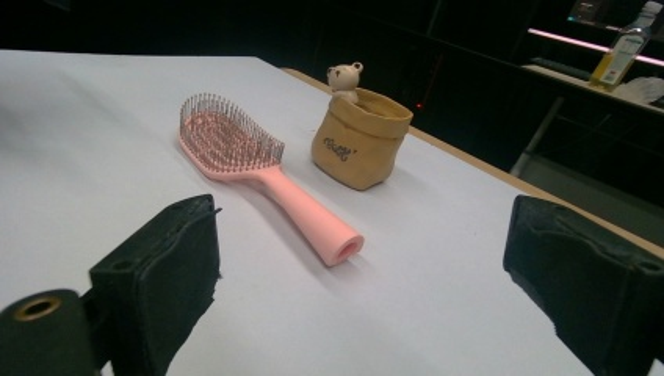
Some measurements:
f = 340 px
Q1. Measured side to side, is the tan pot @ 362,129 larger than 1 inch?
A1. Yes

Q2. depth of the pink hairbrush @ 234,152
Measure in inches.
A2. 12 inches

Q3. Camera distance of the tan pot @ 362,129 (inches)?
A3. 12 inches

